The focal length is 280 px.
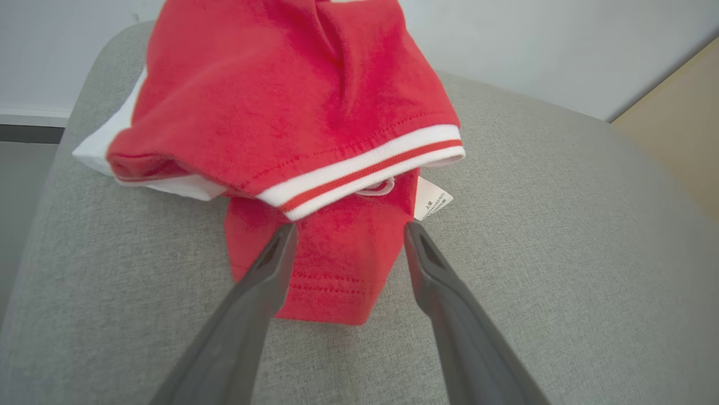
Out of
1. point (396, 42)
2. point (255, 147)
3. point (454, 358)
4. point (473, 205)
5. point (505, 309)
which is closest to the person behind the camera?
point (454, 358)

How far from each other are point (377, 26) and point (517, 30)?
55.9 cm

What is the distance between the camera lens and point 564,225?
0.25 metres

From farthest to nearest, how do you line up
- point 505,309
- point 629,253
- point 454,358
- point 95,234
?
point 629,253 → point 505,309 → point 95,234 → point 454,358

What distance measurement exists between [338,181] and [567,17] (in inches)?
26.61

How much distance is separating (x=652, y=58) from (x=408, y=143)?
92.0cm

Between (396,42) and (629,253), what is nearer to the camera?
(396,42)

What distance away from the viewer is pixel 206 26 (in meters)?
0.11

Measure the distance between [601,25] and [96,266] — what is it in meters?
0.85

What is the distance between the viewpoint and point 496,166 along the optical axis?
0.27 metres

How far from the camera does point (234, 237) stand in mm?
136

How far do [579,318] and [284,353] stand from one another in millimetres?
211

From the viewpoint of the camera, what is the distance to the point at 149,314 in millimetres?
124

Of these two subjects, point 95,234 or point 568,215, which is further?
point 568,215

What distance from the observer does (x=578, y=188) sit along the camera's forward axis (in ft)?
1.00

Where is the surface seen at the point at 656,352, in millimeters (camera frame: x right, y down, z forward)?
(238, 105, 203)

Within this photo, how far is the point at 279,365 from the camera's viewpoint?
0.413ft

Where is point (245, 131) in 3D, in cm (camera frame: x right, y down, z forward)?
(-4.0, -3.2, 9.5)

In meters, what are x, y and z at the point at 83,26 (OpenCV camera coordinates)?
(-0.387, -0.273, 0.349)

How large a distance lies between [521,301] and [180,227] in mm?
220

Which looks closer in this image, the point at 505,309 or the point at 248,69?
the point at 248,69

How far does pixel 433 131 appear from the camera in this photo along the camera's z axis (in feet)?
0.39

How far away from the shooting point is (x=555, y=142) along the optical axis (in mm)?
353
